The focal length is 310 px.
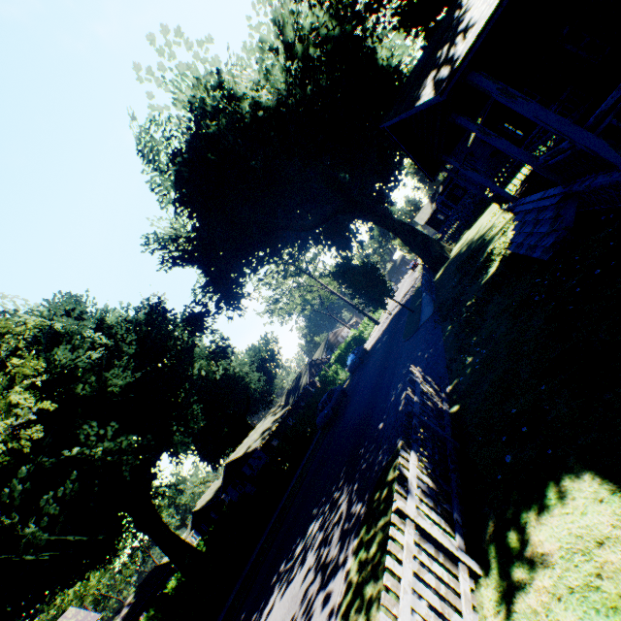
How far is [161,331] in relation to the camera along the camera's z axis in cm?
3081

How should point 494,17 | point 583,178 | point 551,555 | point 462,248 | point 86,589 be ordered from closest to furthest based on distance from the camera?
point 551,555 → point 494,17 → point 583,178 → point 462,248 → point 86,589

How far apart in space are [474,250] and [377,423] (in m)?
13.3

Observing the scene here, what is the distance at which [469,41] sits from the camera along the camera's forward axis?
5441 millimetres

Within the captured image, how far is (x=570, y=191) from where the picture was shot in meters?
7.48

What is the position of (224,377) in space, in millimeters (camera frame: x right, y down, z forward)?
(-14485, 11375, 52375)

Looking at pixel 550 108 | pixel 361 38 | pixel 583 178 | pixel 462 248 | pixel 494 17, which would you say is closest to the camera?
pixel 494 17

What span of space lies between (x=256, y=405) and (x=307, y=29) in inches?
2294

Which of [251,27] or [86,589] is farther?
[86,589]

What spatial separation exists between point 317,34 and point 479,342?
70.6ft

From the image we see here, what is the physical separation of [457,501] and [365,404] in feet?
43.0

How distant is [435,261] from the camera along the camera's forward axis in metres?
30.5

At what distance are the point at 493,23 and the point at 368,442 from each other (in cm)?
1215

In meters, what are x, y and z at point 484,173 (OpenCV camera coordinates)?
(20.44, -16.11, 36.44)

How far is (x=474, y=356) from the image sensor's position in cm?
871

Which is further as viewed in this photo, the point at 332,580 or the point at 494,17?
the point at 332,580

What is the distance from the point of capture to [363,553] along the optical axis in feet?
21.9

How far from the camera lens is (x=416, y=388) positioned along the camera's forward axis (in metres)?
7.49

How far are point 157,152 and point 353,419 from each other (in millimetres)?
30083

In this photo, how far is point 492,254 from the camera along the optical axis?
14.7 metres

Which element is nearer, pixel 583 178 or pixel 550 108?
pixel 583 178

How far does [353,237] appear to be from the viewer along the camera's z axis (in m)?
37.5

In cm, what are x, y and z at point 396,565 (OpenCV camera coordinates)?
(98, 290, 353)
